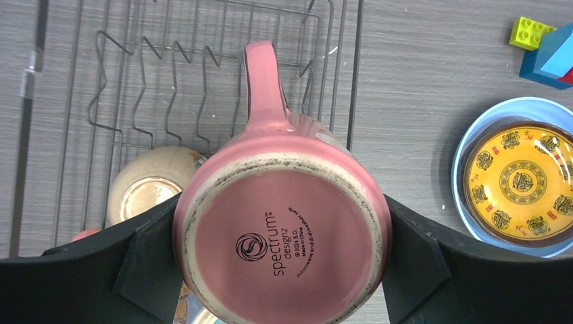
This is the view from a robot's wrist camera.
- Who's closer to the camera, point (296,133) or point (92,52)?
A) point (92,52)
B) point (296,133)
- B
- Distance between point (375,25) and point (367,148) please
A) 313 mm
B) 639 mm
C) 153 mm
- C
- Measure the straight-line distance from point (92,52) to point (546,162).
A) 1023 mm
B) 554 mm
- B
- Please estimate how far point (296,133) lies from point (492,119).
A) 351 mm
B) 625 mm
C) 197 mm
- A
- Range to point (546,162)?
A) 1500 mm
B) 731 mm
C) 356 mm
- C
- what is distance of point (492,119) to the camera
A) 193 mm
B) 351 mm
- B
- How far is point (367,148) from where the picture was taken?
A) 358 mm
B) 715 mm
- A
